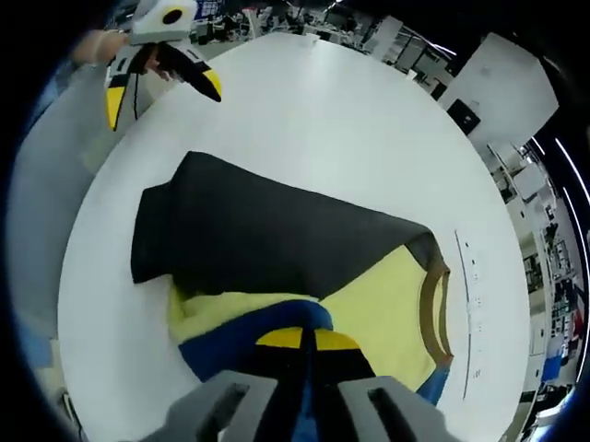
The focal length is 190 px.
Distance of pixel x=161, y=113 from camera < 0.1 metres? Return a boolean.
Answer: False
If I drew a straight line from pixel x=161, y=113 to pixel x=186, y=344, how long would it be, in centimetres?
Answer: 31.7 centimetres.
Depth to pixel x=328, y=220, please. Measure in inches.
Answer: 6.5 inches.
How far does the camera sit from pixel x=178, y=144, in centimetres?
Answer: 18.1 centimetres.
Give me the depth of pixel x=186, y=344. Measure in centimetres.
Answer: 9.4 centimetres.
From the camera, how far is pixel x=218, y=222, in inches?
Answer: 5.0 inches.
